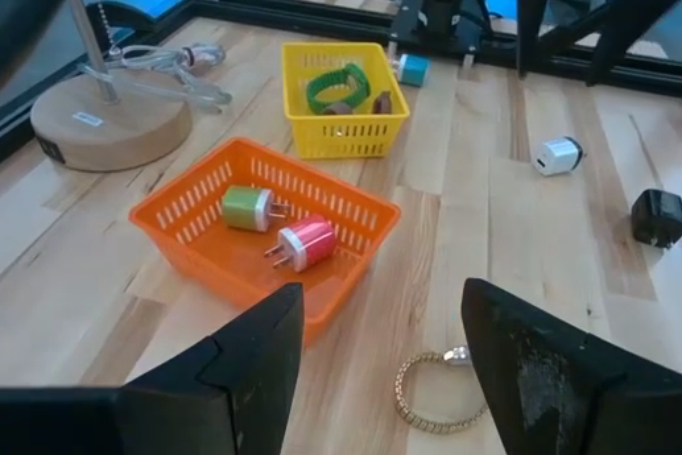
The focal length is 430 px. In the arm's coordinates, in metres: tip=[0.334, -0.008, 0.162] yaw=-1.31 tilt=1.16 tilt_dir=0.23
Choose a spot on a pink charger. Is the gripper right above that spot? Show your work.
Pink charger: at (308, 240)
Going straight down, the gripper lands: below the image
Offset right in the image ≈ -0.033 m
Offset up in the image ≈ 0.152 m
Image right, in the arm's axes = (cos(yaw), sin(yaw)) = (cos(-1.31), sin(-1.31)) = (0.258, -0.966)
Image up, in the arm's axes = (-sin(yaw), cos(yaw)) = (0.966, 0.258)
Move = offset right × image right + offset up × image up = -0.033 × (0.258, -0.966) + 0.152 × (0.966, 0.258) = (0.138, 0.071) m
Goal = tip + move = (0.334, -0.008) + (0.138, 0.071) = (0.472, 0.063) m
Distance to move = √(0.138² + 0.071²) = 0.155 m
Lined up (within 0.02 m)? 0.155 ≥ 0.02, so no
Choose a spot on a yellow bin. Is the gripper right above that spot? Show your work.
Yellow bin: at (356, 135)
Going straight down, the gripper lands: below the image
Offset right in the image ≈ 0.003 m
Offset up in the image ≈ 0.284 m
Image right, in the arm's axes = (cos(yaw), sin(yaw)) = (cos(-1.31), sin(-1.31)) = (0.258, -0.966)
Image up, in the arm's axes = (-sin(yaw), cos(yaw)) = (0.966, 0.258)
Move = offset right × image right + offset up × image up = 0.003 × (0.258, -0.966) + 0.284 × (0.966, 0.258) = (0.275, 0.070) m
Goal = tip + move = (0.334, -0.008) + (0.275, 0.070) = (0.609, 0.062) m
Distance to move = √(0.275² + 0.070²) = 0.284 m
Lined up (within 0.02 m)? 0.284 ≥ 0.02, so no
